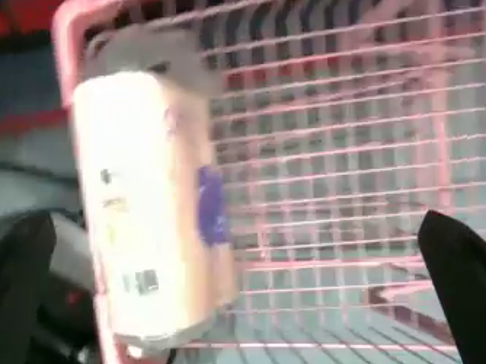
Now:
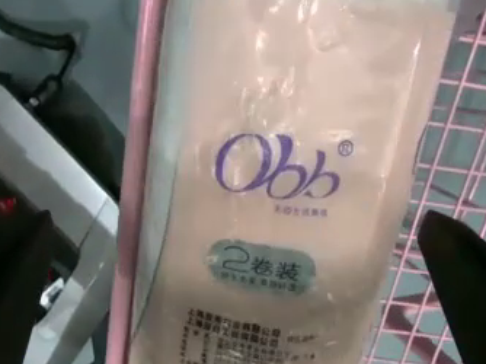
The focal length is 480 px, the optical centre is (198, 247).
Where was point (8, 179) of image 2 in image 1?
[71, 276]
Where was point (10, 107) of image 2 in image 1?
[65, 225]
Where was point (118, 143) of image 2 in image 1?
hidden
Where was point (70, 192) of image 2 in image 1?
hidden
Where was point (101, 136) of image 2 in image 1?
hidden
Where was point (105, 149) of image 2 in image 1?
hidden
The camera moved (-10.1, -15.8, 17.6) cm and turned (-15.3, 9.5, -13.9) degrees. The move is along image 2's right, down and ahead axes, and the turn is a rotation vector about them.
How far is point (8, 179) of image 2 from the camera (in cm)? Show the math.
Match in image 1: (71, 276)
Lens distortion: small
With the camera's turn undone = (71, 276) rotated by (15.3, -9.5, 13.9) degrees = (-11, 100)
Shift in y = 100 - 179 = -79 px
Pixels from centre = 100 - 247 = -147 px
Depth = (focal length * move down - pixels from centre * move ahead) / shift = (480 * (-15.8) - (-147) * 17.6) / (-79) = (-7584 - (-2587.2)) / (-79) = -4996.8 / (-79) = 63.3 cm
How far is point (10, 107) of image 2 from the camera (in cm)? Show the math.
Match in image 1: (65, 225)
Lens distortion: small
With the camera's turn undone = (65, 225) rotated by (15.3, -9.5, 13.9) degrees = (-9, 40)
Shift in y = 40 - 107 = -67 px
Pixels from centre = 40 - 247 = -207 px
Depth = (focal length * move down - pixels from centre * move ahead) / shift = (480 * (-15.8) - (-207) * 17.6) / (-67) = (-7584 - (-3643.2)) / (-67) = -3940.8 / (-67) = 58.8 cm
